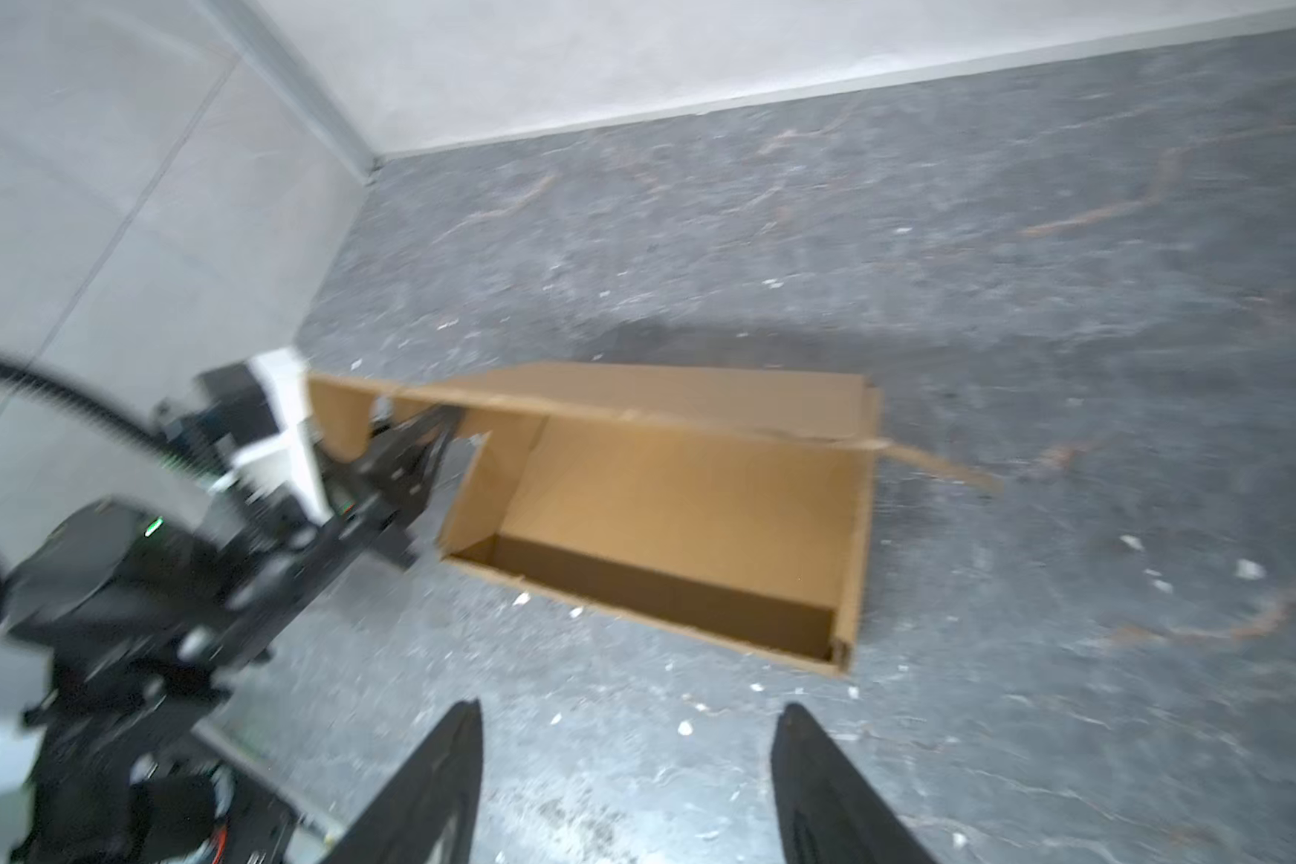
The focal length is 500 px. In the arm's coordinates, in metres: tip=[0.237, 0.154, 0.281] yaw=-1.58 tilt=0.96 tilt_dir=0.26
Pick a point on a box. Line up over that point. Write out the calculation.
Box: at (678, 518)
Going straight down, the gripper lands at: (771, 703)
Error right in the image ≈ -0.055 m
Error up in the image ≈ 0.120 m
Image right, in the arm's axes = (cos(yaw), sin(yaw)) = (cos(-1.58), sin(-1.58)) = (-0.009, -1.000)
Image up, in the arm's axes = (-sin(yaw), cos(yaw)) = (1.000, -0.009)
Move = error right * image right + error up * image up = -0.055 * (-0.009, -1.000) + 0.120 * (1.000, -0.009) = (0.120, 0.054) m
New position = tip + move = (0.237, 0.154) + (0.120, 0.054) = (0.357, 0.208) m
Length of the move = sqrt(0.120^2 + 0.054^2) = 0.132 m
Lined up already (within 0.02 m)? 0.132 >= 0.02, so no
